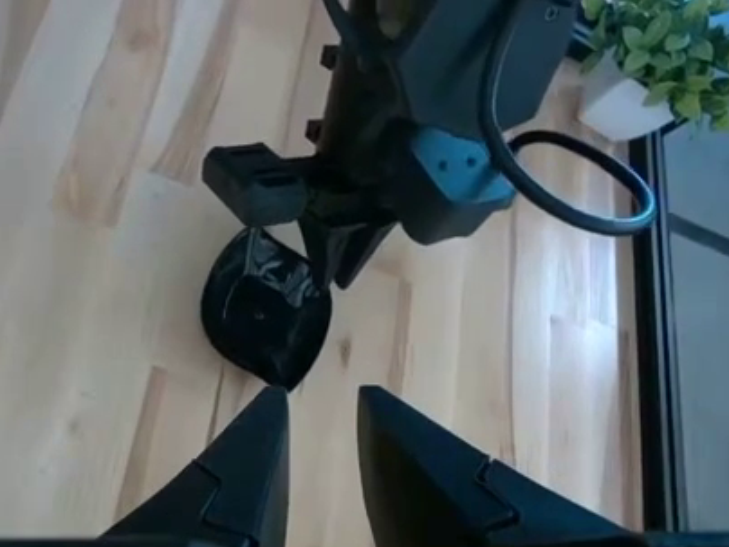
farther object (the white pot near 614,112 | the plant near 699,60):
the white pot
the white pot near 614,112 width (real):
7 centimetres
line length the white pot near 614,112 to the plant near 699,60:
8 centimetres
